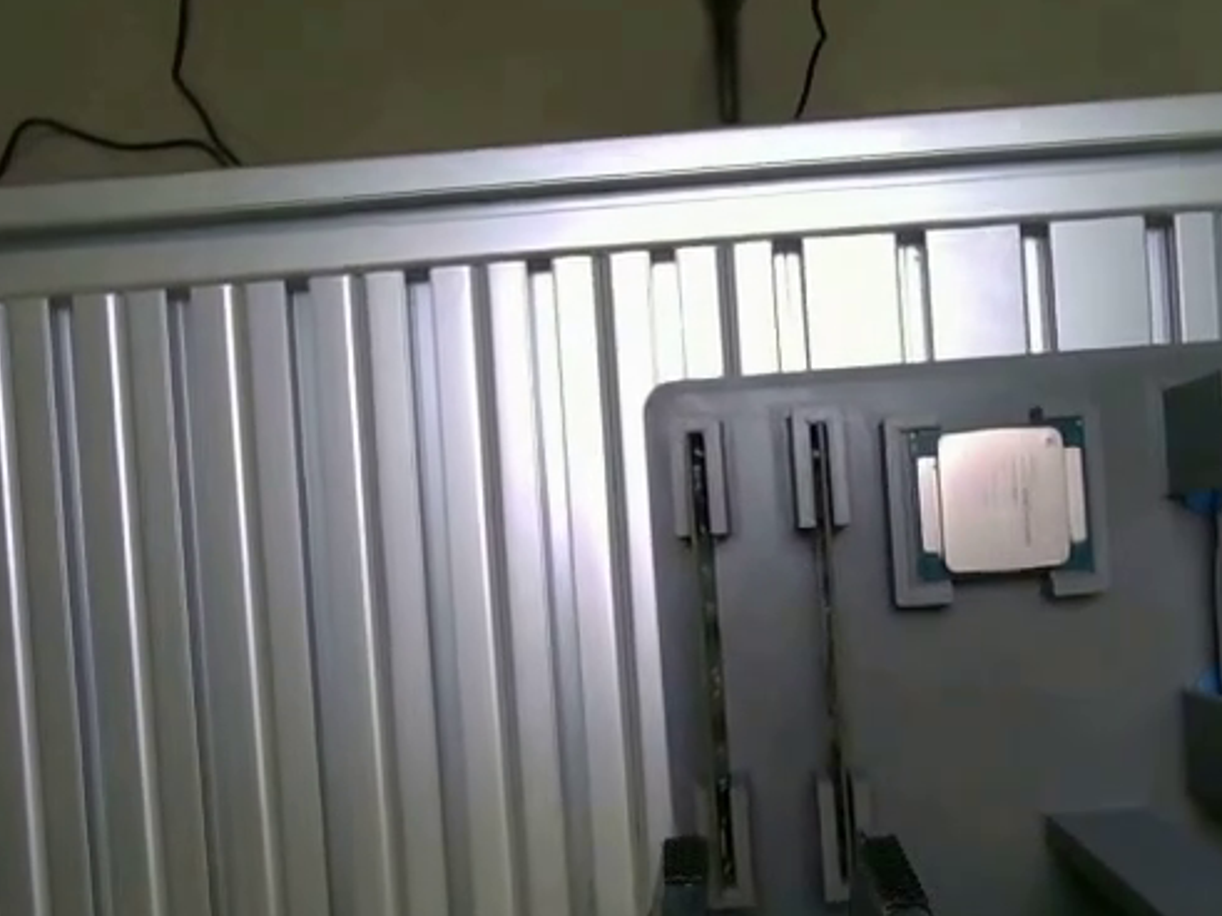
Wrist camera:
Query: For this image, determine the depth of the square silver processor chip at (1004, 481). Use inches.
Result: Somewhere near 11.4 in.
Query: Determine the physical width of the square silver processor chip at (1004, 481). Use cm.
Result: It measures about 4.3 cm.
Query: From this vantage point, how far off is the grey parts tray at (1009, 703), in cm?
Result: Close to 30.3 cm.
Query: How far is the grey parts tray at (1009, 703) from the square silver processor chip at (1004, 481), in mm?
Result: Close to 69 mm.
